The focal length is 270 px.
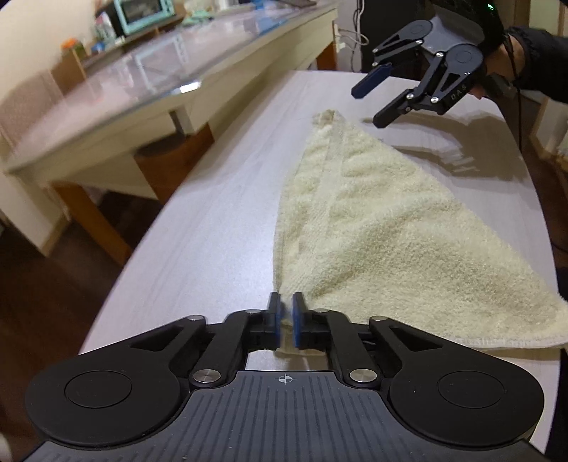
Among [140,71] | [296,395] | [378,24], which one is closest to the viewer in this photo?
[296,395]

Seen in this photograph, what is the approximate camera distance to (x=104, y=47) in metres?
1.029

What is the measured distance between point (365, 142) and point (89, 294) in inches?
52.07

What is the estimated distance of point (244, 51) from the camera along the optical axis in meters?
0.325

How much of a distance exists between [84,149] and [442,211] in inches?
15.44

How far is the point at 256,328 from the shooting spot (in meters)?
0.101

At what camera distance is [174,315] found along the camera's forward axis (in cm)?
18.9

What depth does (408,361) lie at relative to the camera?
0.063 meters

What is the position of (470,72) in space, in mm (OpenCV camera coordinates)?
(168, -145, 161)

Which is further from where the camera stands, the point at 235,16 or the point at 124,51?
the point at 124,51

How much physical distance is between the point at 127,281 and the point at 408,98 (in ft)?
1.051

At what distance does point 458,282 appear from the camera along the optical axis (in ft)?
0.502

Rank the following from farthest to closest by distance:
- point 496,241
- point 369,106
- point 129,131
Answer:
1. point 369,106
2. point 129,131
3. point 496,241

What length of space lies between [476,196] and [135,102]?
37.5 centimetres

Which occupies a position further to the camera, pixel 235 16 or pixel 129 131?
pixel 235 16

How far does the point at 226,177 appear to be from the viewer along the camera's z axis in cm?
27.5

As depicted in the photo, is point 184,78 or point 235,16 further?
point 235,16

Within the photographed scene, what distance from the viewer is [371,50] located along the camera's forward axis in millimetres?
933

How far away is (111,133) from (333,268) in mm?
284

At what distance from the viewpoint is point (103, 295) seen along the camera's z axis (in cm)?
99.9

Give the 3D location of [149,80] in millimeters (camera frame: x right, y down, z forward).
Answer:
(-192, -220, 298)

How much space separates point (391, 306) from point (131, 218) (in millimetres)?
1372

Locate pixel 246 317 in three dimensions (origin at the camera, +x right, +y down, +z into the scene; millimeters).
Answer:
(-15, 32, 98)
